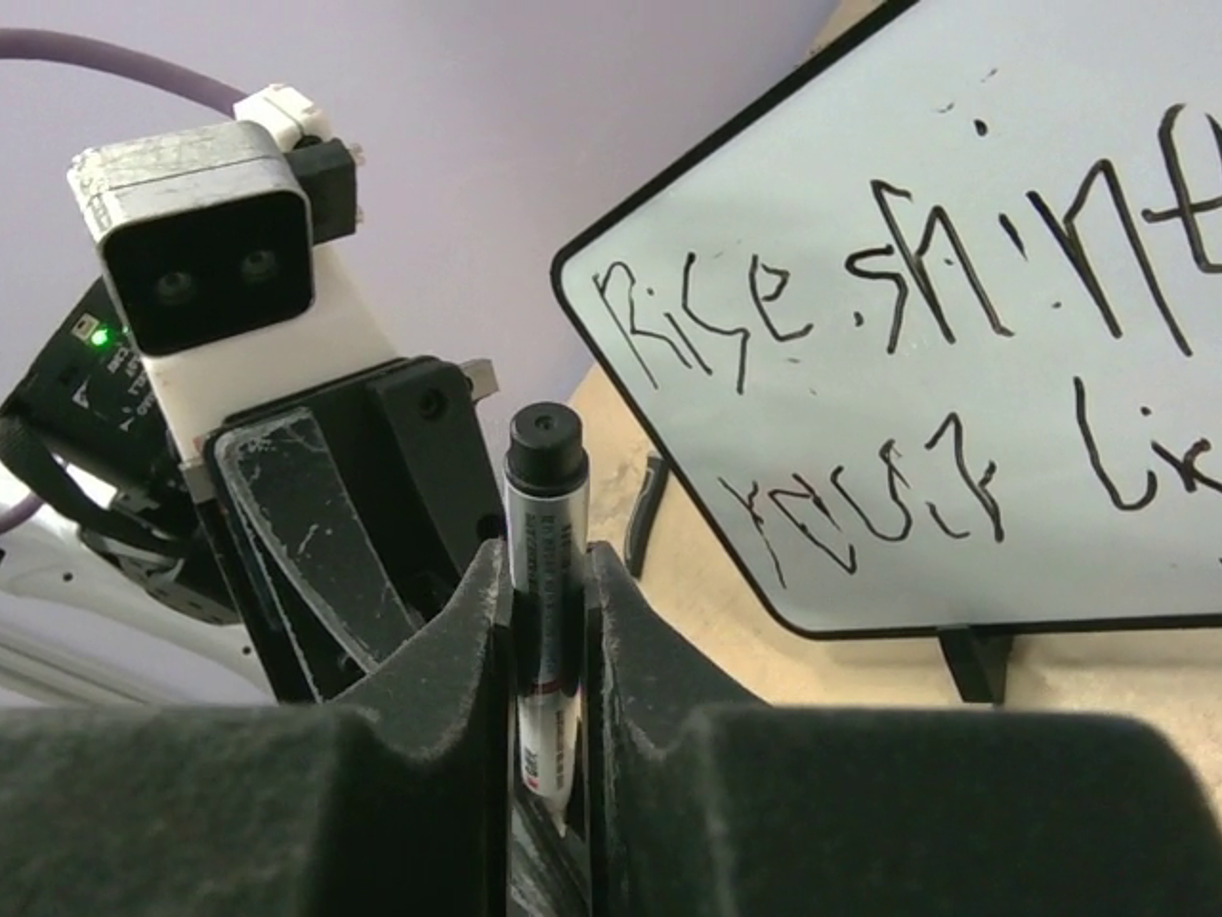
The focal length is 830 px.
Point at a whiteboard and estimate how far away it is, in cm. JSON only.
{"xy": [963, 310], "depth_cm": 24.0}
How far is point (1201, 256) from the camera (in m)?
0.196
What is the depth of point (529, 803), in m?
0.152
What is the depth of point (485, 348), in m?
0.808
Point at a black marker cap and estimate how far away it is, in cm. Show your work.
Location: (547, 459)
Endpoints: (547, 404), (547, 493)
Size in the image = 493 - 404 = 89 px
Real size ≈ 1.2 cm
Depth = focal length * real size / size in the image = 830 * 1.2 / 89 = 11.2 cm
